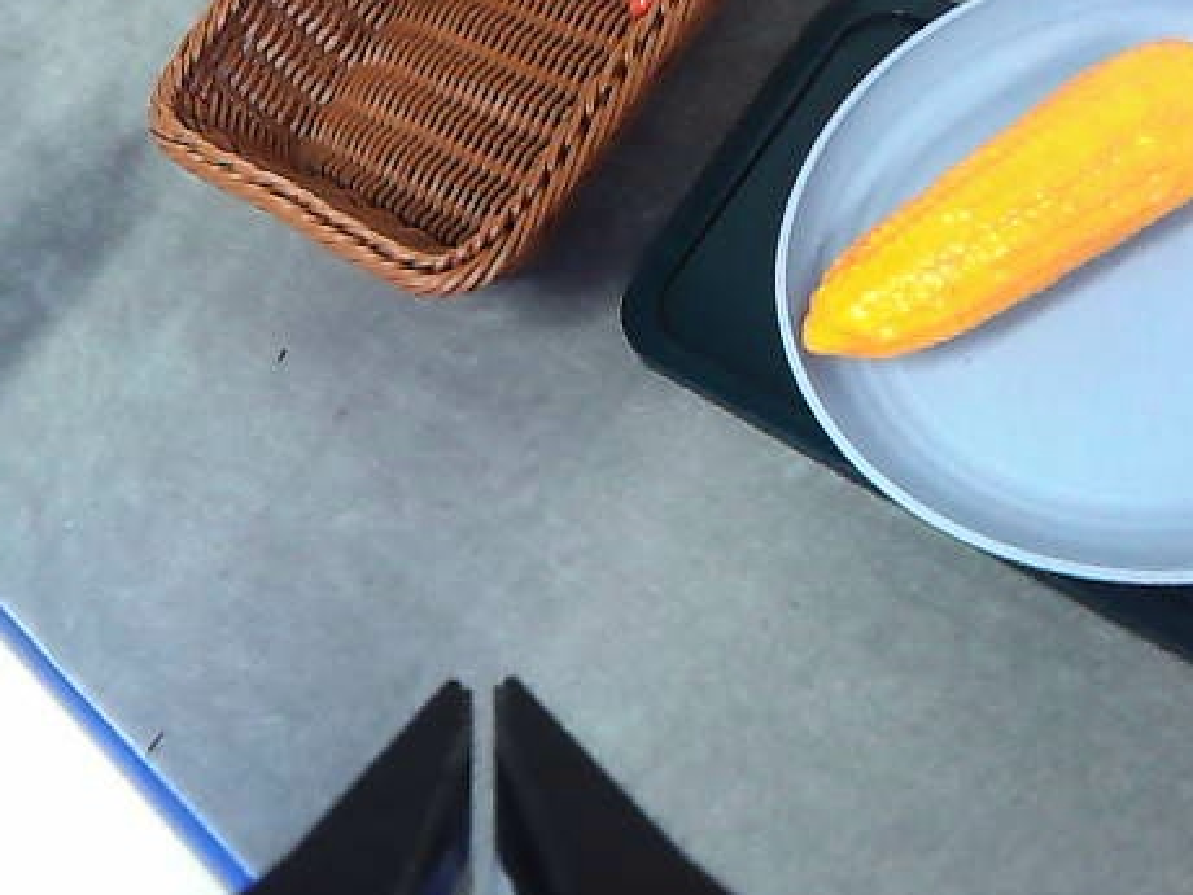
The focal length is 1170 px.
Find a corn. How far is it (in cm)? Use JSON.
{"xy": [1150, 125], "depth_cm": 31.9}
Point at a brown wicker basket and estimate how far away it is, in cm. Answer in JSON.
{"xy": [413, 118], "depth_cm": 48.3}
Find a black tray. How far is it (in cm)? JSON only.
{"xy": [701, 317], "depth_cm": 40.5}
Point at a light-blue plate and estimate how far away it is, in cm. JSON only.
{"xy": [1098, 434], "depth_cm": 33.6}
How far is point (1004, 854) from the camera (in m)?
0.313
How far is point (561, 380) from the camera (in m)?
0.422
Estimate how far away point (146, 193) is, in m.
0.549
